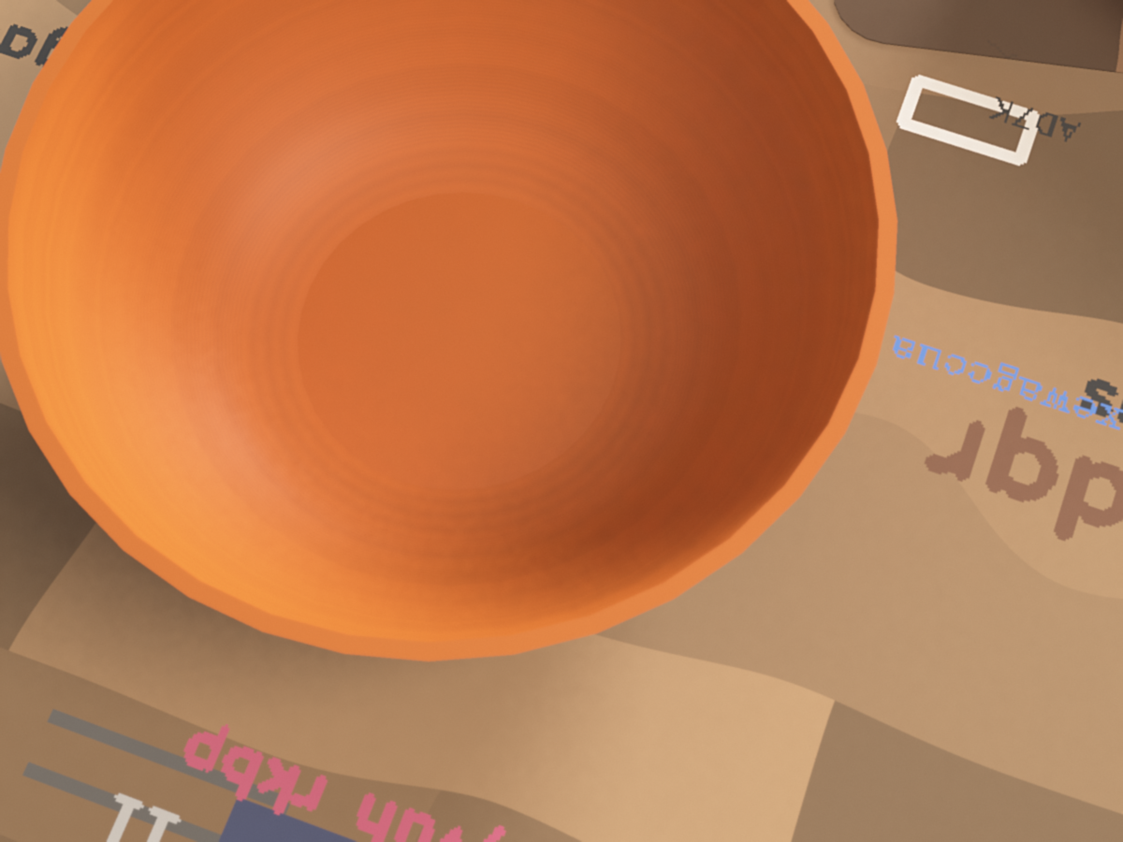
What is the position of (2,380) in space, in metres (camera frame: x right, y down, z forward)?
(-0.104, -0.008, 0.401)

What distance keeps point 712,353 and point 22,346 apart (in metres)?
0.121

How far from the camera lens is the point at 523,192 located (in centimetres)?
40.9

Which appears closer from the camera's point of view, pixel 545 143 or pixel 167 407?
pixel 167 407

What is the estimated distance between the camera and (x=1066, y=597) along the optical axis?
38.3 centimetres

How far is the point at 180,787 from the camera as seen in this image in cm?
37.3

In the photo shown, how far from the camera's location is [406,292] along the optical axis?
402 mm

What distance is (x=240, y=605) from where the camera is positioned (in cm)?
33.0

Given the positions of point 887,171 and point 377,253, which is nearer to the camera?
point 887,171

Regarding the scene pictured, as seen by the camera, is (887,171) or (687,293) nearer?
(887,171)

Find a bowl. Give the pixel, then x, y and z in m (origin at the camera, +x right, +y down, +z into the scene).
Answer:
[443,300], at (-0.022, -0.022, 0.401)

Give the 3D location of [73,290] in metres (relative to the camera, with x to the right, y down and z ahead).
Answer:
(-0.084, -0.022, 0.370)

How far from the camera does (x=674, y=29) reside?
1.282 feet

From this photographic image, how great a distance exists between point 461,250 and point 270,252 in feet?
0.117

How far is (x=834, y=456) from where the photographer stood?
0.394m

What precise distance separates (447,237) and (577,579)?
0.078 m

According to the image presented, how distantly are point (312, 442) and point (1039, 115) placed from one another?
0.505ft

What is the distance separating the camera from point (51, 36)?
0.427 metres
